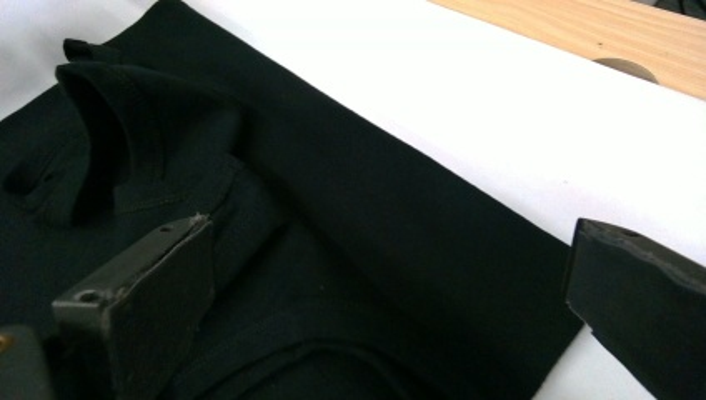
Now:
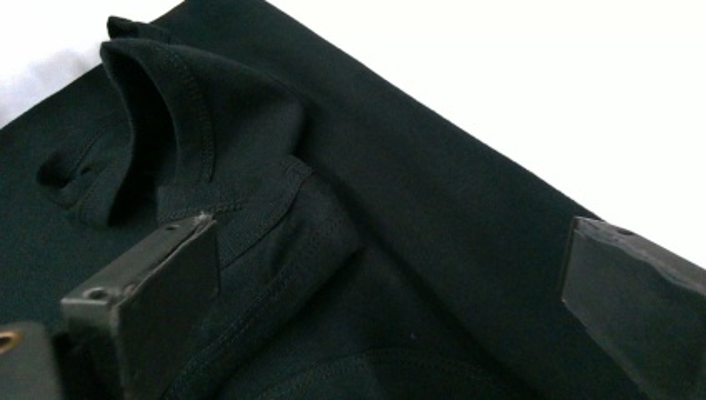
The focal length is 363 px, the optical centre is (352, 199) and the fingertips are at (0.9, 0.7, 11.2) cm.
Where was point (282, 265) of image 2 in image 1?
[218, 242]
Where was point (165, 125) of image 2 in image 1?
[118, 135]
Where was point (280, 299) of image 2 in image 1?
[218, 269]
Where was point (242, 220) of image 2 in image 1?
[186, 209]
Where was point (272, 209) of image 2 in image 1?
[211, 197]
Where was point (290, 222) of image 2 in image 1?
[226, 207]
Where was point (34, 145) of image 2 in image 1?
out of view
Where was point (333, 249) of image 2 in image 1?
[261, 226]
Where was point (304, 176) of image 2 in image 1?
[236, 169]
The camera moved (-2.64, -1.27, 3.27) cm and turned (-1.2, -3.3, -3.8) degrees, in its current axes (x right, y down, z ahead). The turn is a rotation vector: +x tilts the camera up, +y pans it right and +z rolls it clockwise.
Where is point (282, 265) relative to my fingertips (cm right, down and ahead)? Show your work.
Same point in image 1: (218, 242)
Lens distortion: small
Without the rotation = (218, 242) rotated by (1.2, 3.3, 3.8) degrees = (239, 225)
Parallax in x = 239 - 282 = -43 px
Pixels from centre = 239 - 352 = -113 px
Depth = (focal length * move right - pixels from centre * move ahead) / parallax = (363 * (-2.64) - (-113) * 3.27) / (-43) = (-958.32 - (-369.51)) / (-43) = -588.81 / (-43) = 13.7 cm
Right of the camera = (x - centre x) * depth / focal length = (282 - 352) * 13.7 / 363 = -2.6 cm
Down from the camera = (y - centre y) * depth / focal length = (265 - 199) * 13.7 / 363 = 2.5 cm
Offset = (right, down, depth) - fingertips = (-2.6, 2.5, 13.7) - (0.9, 0.7, 11.2) = (-3.5, 1.8, 2.5) cm
Between the fingers? no
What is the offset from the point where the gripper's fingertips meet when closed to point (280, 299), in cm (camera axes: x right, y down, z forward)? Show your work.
Same point in image 1: (218, 269)
Lens distortion: small
Without the rotation = (218, 269) rotated by (1.2, 3.3, 3.8) degrees = (238, 252)
Parallax in y = 252 - 299 = -47 px
Pixels from centre = 252 - 199 = 53 px
Depth = (focal length * move down - pixels from centre * move ahead) / parallax = (363 * (-1.27) - 53 * 3.27) / (-47) = (-461.01 - 173.31) / (-47) = -634.32 / (-47) = 13.5 cm
Right of the camera = (x - centre x) * depth / focal length = (280 - 352) * 13.5 / 363 = -2.7 cm
Down from the camera = (y - centre y) * depth / focal length = (299 - 199) * 13.5 / 363 = 3.7 cm
Offset = (right, down, depth) - fingertips = (-2.7, 3.7, 13.5) - (0.9, 0.7, 11.2) = (-3.6, 3.0, 2.3) cm
Between the fingers? no
